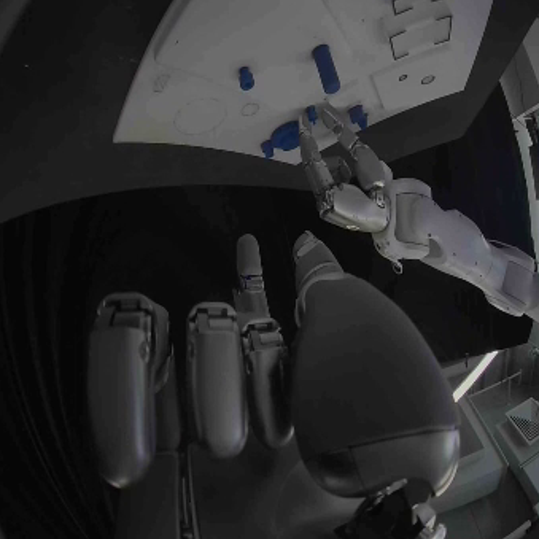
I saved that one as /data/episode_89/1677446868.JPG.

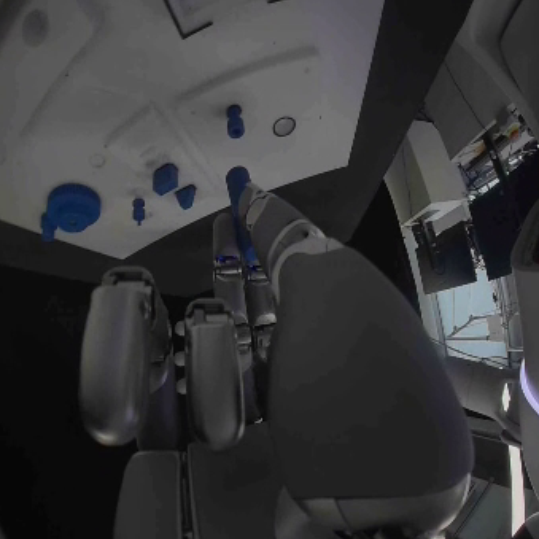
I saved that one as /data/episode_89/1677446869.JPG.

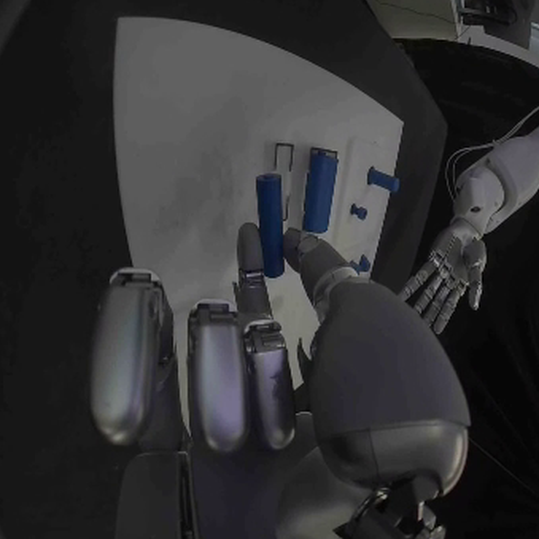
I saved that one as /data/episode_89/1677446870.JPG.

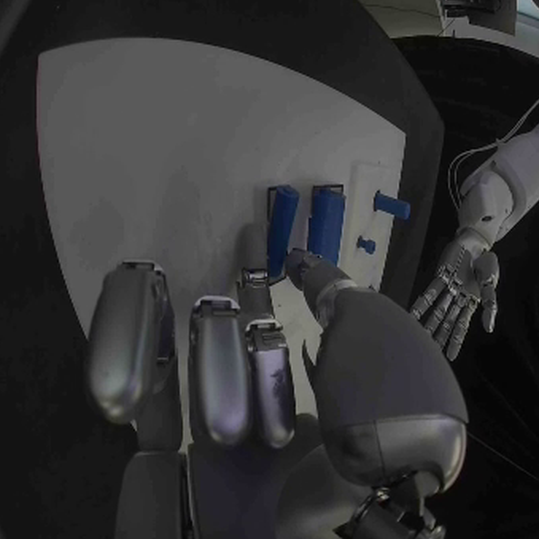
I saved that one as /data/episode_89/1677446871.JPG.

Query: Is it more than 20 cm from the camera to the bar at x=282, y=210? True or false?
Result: false
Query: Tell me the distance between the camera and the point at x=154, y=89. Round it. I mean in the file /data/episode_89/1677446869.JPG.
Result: The camera is 12 cm from the point at x=154, y=89.
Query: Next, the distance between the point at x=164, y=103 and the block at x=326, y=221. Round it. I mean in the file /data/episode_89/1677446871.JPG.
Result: 12 cm or so.
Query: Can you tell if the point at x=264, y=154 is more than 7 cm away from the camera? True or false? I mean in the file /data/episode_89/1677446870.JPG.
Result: true
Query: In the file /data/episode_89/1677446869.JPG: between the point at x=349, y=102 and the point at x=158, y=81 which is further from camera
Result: The more distant is the point at x=349, y=102.
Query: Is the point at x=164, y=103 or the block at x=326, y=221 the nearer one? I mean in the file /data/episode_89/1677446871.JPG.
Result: the point at x=164, y=103
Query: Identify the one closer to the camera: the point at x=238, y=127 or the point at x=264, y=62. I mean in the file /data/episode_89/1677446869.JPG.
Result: The point at x=264, y=62 is closest.
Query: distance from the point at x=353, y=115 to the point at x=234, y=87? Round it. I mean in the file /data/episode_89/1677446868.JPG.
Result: Approximately 20 cm.
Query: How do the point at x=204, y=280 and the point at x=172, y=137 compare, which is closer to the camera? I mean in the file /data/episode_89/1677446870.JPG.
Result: Closer: the point at x=172, y=137
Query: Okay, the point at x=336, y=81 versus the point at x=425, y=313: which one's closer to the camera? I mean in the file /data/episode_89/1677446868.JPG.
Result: That would be the point at x=336, y=81.
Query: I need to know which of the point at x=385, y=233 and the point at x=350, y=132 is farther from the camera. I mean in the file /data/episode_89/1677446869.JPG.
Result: The more distant is the point at x=385, y=233.
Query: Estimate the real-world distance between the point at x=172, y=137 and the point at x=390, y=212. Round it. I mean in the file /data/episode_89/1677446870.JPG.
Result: I'd say 38 cm.
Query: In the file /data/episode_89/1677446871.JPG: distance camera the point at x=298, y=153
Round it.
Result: The camera is 15 cm from the point at x=298, y=153.
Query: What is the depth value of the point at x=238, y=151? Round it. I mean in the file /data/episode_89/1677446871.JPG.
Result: Somewhere near 12 cm.
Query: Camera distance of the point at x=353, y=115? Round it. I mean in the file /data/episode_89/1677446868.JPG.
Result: The camera is 28 cm from the point at x=353, y=115.
